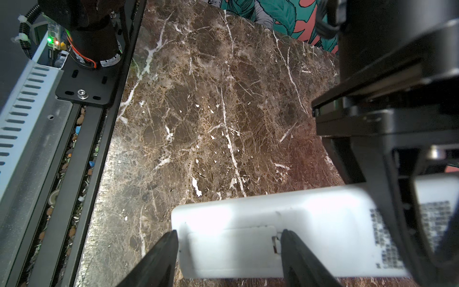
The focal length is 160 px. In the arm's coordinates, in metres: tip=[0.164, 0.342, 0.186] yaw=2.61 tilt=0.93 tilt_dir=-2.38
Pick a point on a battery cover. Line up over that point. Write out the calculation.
Battery cover: at (231, 248)
Going straight down, the gripper lands at: (222, 239)
Gap right in the image ≈ 0.005 m
Gap up in the image ≈ -0.005 m
Image right, in the arm's axes = (cos(yaw), sin(yaw)) = (cos(2.61), sin(2.61)) = (-0.862, 0.507)
Image up, in the arm's axes = (-sin(yaw), cos(yaw)) = (-0.507, -0.862)
Move = gap right × image right + gap up × image up = 0.005 × (-0.862, 0.507) + (-0.005) × (-0.507, -0.862) = (-0.002, 0.007) m
Target = tip + move = (0.164, 0.342) + (-0.002, 0.007) = (0.162, 0.349) m
Length of the move = √((-0.002)² + 0.007²) = 0.007 m
Lined up before moving (within 0.02 m)? 0.007 < 0.02, so yes
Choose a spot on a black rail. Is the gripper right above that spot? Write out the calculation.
Black rail: at (84, 160)
Going straight down, the gripper lands at: (222, 239)
Gap right in the image ≈ -0.153 m
Gap up in the image ≈ 0.089 m
Image right, in the arm's axes = (cos(yaw), sin(yaw)) = (cos(2.61), sin(2.61)) = (-0.862, 0.507)
Image up, in the arm's axes = (-sin(yaw), cos(yaw)) = (-0.507, -0.862)
Move = gap right × image right + gap up × image up = -0.153 × (-0.862, 0.507) + 0.089 × (-0.507, -0.862) = (0.087, -0.154) m
Target = tip + move = (0.164, 0.342) + (0.087, -0.154) = (0.251, 0.188) m
Length of the move = √(0.087² + (-0.154)²) = 0.177 m
Lined up (within 0.02 m)? 0.177 ≥ 0.02, so no
